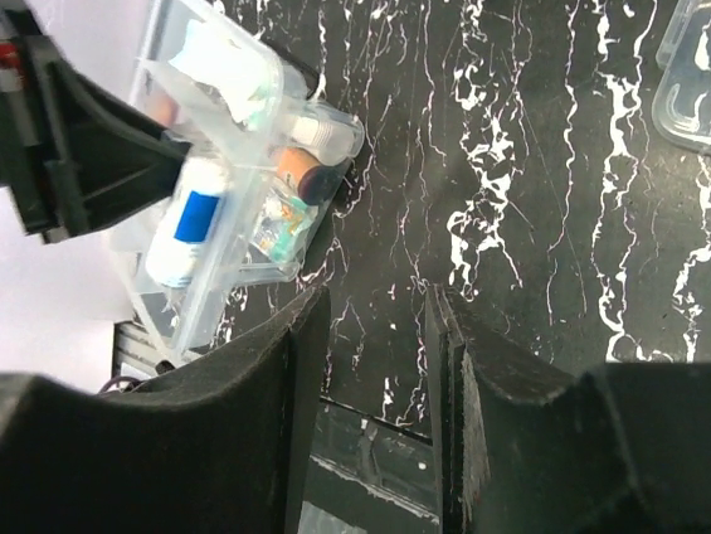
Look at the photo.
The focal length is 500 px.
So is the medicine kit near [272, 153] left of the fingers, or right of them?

Left.

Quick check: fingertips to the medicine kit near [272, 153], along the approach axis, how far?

12.9cm.

